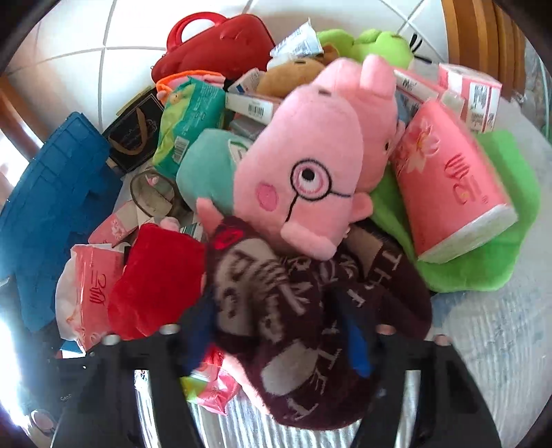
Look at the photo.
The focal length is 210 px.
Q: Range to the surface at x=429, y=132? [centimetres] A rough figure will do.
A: 12 cm
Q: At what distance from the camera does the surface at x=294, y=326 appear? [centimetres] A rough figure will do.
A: 9 cm
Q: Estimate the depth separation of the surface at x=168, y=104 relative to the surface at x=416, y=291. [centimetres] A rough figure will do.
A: 10 cm
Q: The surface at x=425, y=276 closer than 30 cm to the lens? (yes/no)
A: yes
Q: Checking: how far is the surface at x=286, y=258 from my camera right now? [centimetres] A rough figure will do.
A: 13 cm
